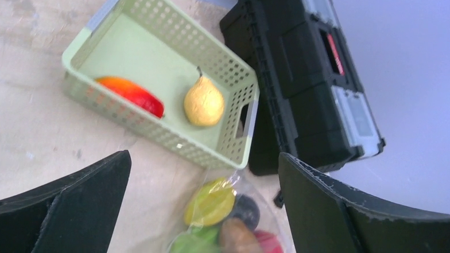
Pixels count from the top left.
Which direction and how far sideways to align the fingertips with the green basket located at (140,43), in inches? Reply in plain English.
=> 5.1 inches left, more or less.
Still short of the green basket after the jaws advance 30 inches straight ahead? Answer yes or no.
=> No.
What's the distance to the yellow pear from the camera position, in inches? Reply in plain English.
=> 16.5 inches.
